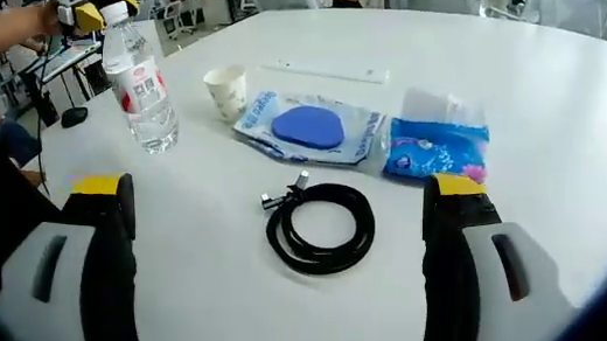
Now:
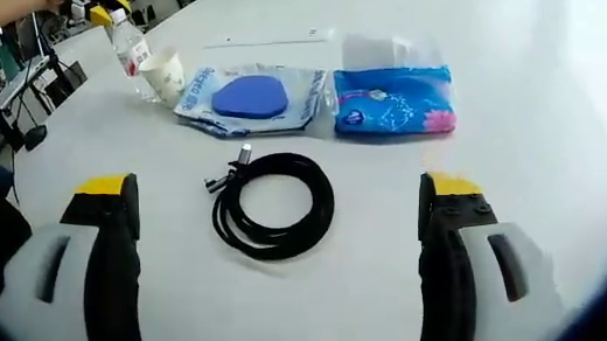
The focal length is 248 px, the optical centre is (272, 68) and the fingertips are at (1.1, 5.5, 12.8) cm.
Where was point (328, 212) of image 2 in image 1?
[369, 239]
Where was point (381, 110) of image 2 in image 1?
[426, 158]
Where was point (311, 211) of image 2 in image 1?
[354, 237]
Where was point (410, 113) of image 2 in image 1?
[449, 165]
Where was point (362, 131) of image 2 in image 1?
[407, 174]
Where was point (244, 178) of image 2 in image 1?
[299, 200]
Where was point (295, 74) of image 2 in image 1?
[353, 112]
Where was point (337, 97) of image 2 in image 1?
[391, 141]
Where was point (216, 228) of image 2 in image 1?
[268, 242]
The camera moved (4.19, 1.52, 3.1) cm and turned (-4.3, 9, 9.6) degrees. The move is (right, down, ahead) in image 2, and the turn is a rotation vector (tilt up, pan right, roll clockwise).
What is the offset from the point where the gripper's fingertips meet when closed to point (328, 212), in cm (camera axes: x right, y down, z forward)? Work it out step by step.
Match in image 1: (369, 239)
Lens distortion: too large to triangulate
Depth ≈ 18.2 cm
Right of the camera ≈ 4.7 cm
Down from the camera ≈ 12.3 cm
From the fingertips = (right, down, depth) - fingertips = (4.7, 12.3, 18.2) - (1.1, 5.5, 12.8) = (3.6, 6.8, 5.4) cm
If I closed now, would that point be between the fingertips? no
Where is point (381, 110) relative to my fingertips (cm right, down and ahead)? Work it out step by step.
Match in image 1: (426, 158)
Lens distortion: too large to triangulate
Depth ≈ 23.9 cm
Right of the camera ≈ 11.3 cm
Down from the camera ≈ 4.4 cm
From the fingertips = (right, down, depth) - fingertips = (11.3, 4.4, 23.9) - (1.1, 5.5, 12.8) = (10.2, -1.1, 11.1) cm
If I closed now, would that point be between the fingertips? no
